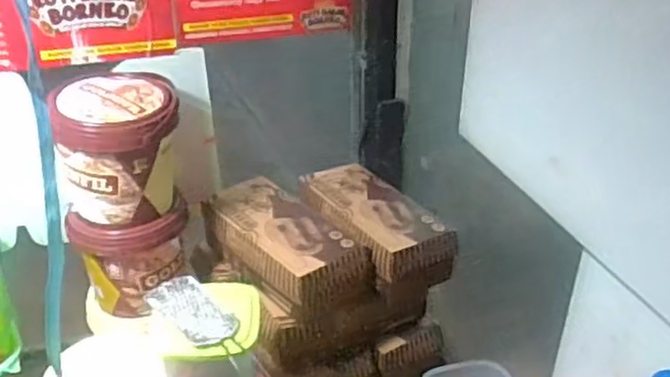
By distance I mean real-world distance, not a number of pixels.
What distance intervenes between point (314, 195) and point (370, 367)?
232 mm

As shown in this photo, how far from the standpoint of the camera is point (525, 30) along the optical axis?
616mm

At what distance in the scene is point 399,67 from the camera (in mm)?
883

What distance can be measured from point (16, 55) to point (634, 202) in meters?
0.651

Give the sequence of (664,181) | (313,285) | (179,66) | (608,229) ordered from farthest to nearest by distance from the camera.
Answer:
(179,66)
(313,285)
(608,229)
(664,181)

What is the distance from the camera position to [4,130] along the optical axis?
79.3 centimetres

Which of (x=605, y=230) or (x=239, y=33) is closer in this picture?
(x=605, y=230)

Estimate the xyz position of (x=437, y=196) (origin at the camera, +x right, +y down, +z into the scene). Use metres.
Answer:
(0.135, 0.010, 0.898)

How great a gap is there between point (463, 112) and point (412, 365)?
353mm

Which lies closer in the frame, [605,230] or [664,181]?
[664,181]

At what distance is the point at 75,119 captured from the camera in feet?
2.256

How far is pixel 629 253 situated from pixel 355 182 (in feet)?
1.414

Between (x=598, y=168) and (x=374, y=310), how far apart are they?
0.347 meters

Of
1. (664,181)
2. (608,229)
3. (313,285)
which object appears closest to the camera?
(664,181)

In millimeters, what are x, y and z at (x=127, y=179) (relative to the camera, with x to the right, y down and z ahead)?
(-220, -9, 722)

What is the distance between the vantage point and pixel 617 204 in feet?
1.796

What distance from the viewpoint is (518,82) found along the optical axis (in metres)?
0.634

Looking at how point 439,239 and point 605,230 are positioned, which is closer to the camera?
point 605,230

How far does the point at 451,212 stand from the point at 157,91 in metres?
0.395

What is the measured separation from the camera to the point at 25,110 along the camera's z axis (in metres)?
0.790

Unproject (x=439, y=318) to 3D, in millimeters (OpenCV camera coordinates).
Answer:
(141, 175, 918)

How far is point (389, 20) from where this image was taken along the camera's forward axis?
87.2cm

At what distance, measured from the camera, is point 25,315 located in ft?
2.829
